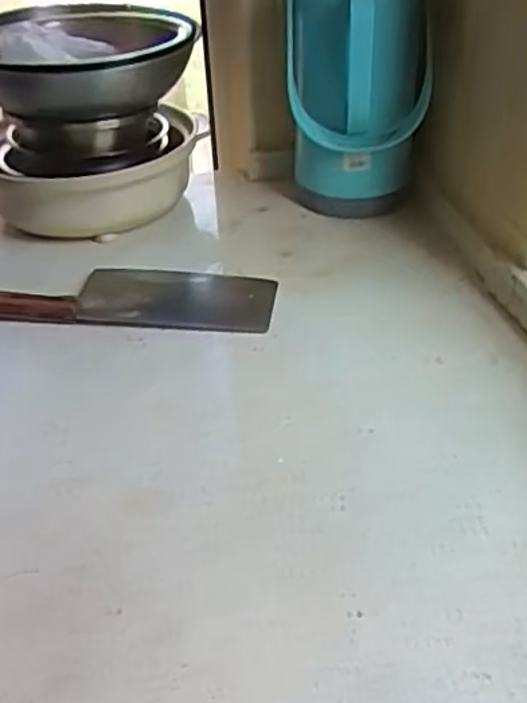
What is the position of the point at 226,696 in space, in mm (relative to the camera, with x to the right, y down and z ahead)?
(-23, 211, 472)

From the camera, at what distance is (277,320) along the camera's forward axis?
0.791m

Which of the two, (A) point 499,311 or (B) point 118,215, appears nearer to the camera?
(A) point 499,311

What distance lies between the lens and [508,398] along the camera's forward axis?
0.682 m

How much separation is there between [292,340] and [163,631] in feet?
1.098

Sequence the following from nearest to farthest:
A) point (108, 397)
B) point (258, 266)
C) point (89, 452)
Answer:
point (89, 452)
point (108, 397)
point (258, 266)

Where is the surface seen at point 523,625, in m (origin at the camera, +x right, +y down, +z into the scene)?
(0.172, 0.181, 0.506)

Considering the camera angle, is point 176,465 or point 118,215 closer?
point 176,465

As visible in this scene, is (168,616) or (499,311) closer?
(168,616)

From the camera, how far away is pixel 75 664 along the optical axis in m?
0.495

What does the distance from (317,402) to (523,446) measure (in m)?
0.180

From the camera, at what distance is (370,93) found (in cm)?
90.2

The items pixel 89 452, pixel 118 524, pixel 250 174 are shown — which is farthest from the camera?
pixel 250 174

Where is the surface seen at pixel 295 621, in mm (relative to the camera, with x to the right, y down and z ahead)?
(21, 181, 515)

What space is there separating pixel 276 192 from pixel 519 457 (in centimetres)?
55.4

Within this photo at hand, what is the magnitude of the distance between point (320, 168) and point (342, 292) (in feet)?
0.700

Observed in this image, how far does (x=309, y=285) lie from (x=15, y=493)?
15.56 inches

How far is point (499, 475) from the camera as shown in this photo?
614 millimetres

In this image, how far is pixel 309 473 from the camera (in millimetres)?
619

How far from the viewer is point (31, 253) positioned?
99.9 centimetres

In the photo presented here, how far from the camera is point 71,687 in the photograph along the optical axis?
482 millimetres

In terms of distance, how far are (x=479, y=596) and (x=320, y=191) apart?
0.609m

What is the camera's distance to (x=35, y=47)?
2.763ft
